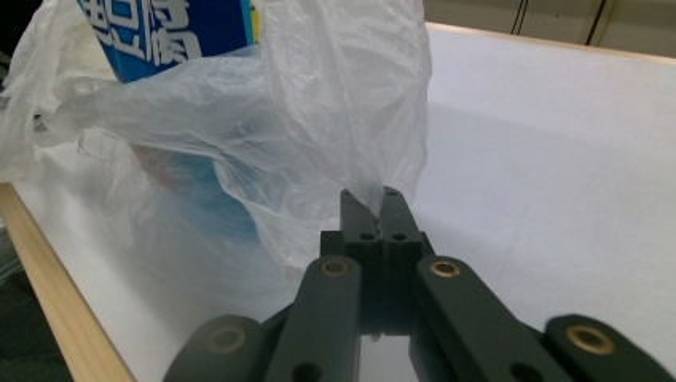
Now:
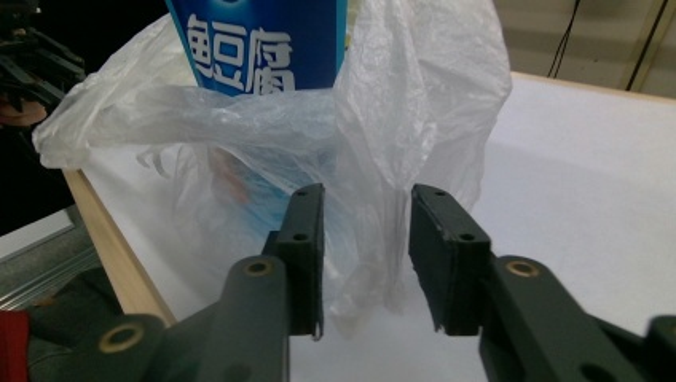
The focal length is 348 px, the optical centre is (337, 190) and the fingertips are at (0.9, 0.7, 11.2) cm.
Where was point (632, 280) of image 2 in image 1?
[586, 245]
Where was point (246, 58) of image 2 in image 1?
[141, 18]
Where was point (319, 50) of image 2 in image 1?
[220, 4]
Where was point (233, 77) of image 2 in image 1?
[132, 43]
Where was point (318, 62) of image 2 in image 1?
[222, 20]
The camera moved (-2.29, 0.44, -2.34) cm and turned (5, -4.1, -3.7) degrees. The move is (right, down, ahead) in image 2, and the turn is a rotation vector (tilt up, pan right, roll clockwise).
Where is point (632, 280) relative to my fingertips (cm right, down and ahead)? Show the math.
In image 1: (586, 245)
Lens distortion: small
With the camera's turn undone = (586, 245) rotated by (-5, 4.1, 3.7) degrees = (626, 299)
Disparity in y = 299 - 280 = 19 px
Pixels from centre = 299 - 190 = 109 px
Depth = (focal length * move down - pixels from centre * move ahead) / disparity = (348 * 0.44 - 109 * (-2.34)) / 19 = (153.12 - (-255.06)) / 19 = 408.18 / 19 = 21.5 cm
Right of the camera: about 18.4 cm
Down from the camera: about 5.7 cm
From the fingertips = (right, down, depth) - fingertips = (18.4, 5.7, 21.5) - (0.9, 0.7, 11.2) = (17.5, 5.0, 10.3) cm
Would the fingertips close on that exact spot? no
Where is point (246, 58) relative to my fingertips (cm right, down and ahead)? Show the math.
In image 1: (141, 18)
Lens distortion: small
With the camera's turn undone = (141, 18) rotated by (-5, 4.1, 3.7) degrees = (189, 49)
Disparity in x = 189 - 246 = -57 px
Pixels from centre = 189 - 337 = -148 px
Depth = (focal length * move right - pixels from centre * move ahead) / disparity = (348 * (-2.29) - (-148) * (-2.34)) / (-57) = (-796.92 - 346.32) / (-57) = -1143.24 / (-57) = 20.1 cm
Right of the camera = (x - centre x) * depth / focal length = (246 - 337) * 20.1 / 348 = -5.3 cm
Down from the camera = (y - centre y) * depth / focal length = (58 - 190) * 20.1 / 348 = -7.6 cm
From the fingertips = (right, down, depth) - fingertips = (-5.3, -7.6, 20.1) - (0.9, 0.7, 11.2) = (-6.2, -8.3, 8.9) cm
Would the fingertips close on that exact spot? no
